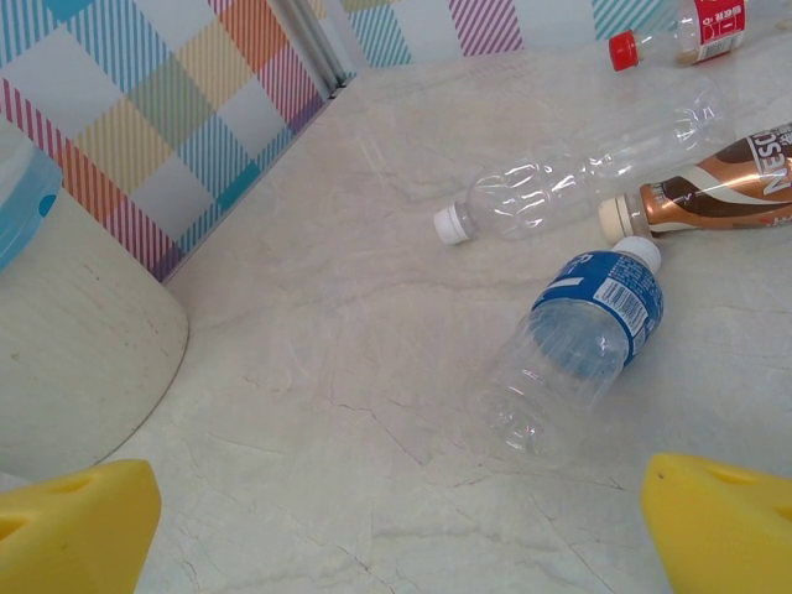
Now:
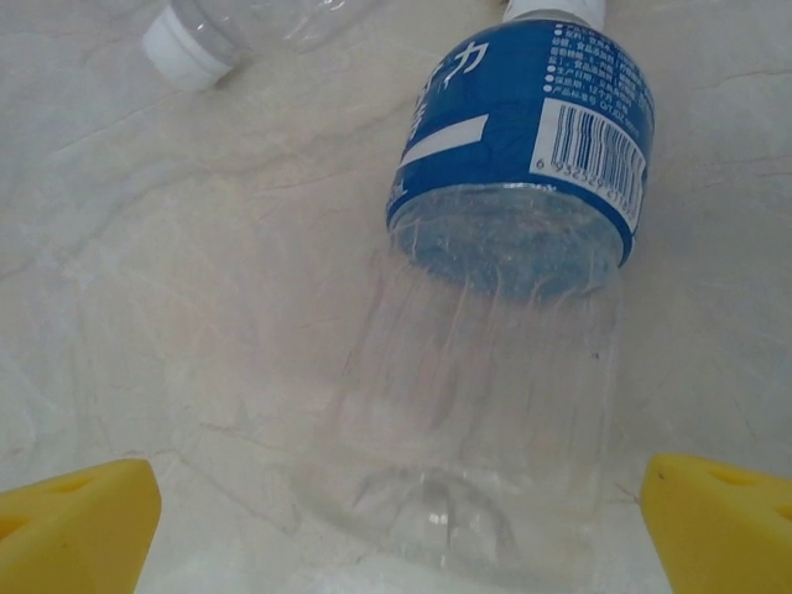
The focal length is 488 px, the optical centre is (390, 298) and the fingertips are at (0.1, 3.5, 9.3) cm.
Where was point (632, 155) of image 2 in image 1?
[640, 308]
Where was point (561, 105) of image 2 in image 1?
[613, 281]
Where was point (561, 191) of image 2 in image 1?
[603, 308]
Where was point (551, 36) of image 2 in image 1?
[618, 258]
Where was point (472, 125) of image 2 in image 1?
[576, 279]
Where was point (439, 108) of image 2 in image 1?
[566, 272]
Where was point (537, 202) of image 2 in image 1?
[592, 308]
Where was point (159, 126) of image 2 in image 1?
[417, 255]
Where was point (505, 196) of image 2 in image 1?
[582, 304]
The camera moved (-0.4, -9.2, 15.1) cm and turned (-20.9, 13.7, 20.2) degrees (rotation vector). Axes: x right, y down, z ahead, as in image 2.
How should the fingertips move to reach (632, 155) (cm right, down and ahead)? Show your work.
Same point in image 1: (640, 308)
Lens distortion: small
With the camera's turn undone = (640, 308) rotated by (20.9, -13.7, -20.2) degrees = (480, 64)
Disparity in x = 480 - 632 = -152 px
Pixels from centre = 480 - 390 = 90 px
Depth = (focal length × move right - pixels from centre × move ahead) / disparity = (488 × (-0.4) - 90 × 15.1) / (-152) = (-195.2 - 1359) / (-152) = -1554.2 / (-152) = 10.2 cm
Right of the camera = (x - centre x) × depth / focal length = (632 - 390) × 10.2 / 488 = 5.1 cm
Down from the camera = (y - centre y) × depth / focal length = (155 - 298) × 10.2 / 488 = -3.0 cm
Offset = (right, down, depth) - fingertips = (5.1, -3.0, 10.2) - (0.1, 3.5, 9.3) = (5.0, -6.5, 0.9) cm
Between the fingers? no
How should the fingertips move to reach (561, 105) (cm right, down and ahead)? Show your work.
Same point in image 1: (613, 281)
Lens distortion: small
With the camera's turn undone = (613, 281) rotated by (20.9, -13.7, -20.2) degrees = (449, 42)
Disparity in x = 449 - 561 = -112 px
Pixels from centre = 449 - 390 = 59 px
Depth = (focal length × move right - pixels from centre × move ahead) / disparity = (488 × (-0.4) - 59 × 15.1) / (-112) = (-195.2 - 890.9) / (-112) = -1086.1 / (-112) = 9.7 cm
Right of the camera = (x - centre x) × depth / focal length = (561 - 390) × 9.7 / 488 = 3.4 cm
Down from the camera = (y - centre y) × depth / focal length = (105 - 298) × 9.7 / 488 = -3.8 cm
Offset = (right, down, depth) - fingertips = (3.4, -3.8, 9.7) - (0.1, 3.5, 9.3) = (3.3, -7.3, 0.4) cm
Between the fingers? no
